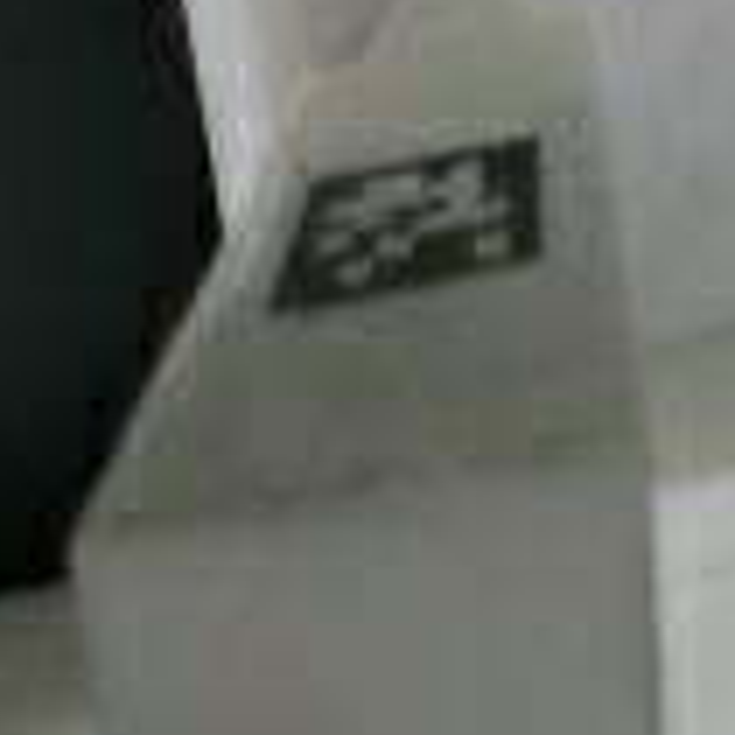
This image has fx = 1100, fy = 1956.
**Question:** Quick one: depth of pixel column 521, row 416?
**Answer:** Approx. 61 mm

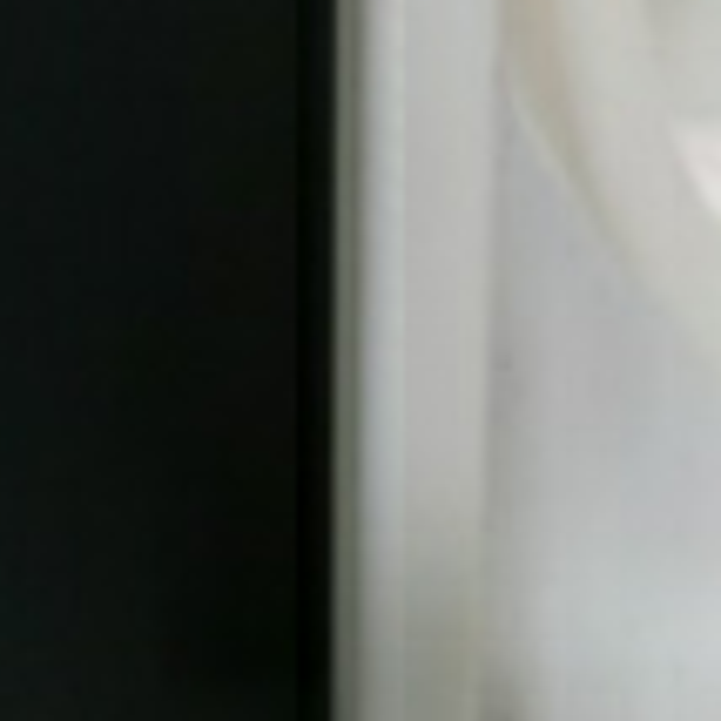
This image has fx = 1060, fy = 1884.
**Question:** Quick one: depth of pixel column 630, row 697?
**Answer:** Approx. 105 mm

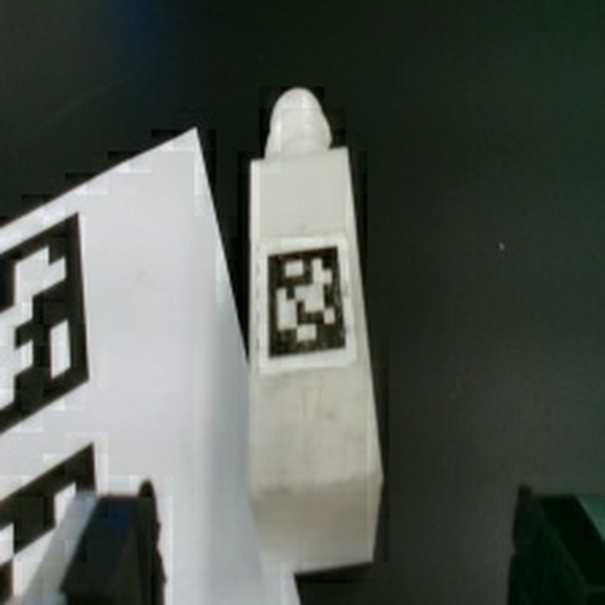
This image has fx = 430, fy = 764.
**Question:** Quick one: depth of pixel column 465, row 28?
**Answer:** Approx. 204 mm

